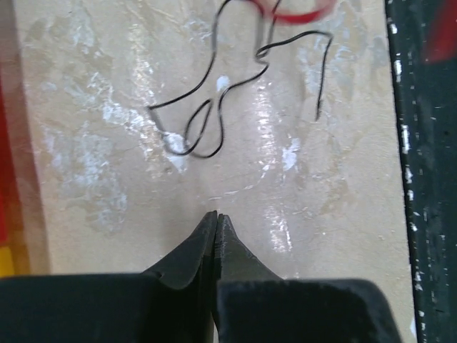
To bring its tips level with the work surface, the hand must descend 1.9 centimeters.
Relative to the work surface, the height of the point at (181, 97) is 0.0 centimeters.
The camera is 16.6 centimeters above the work surface.
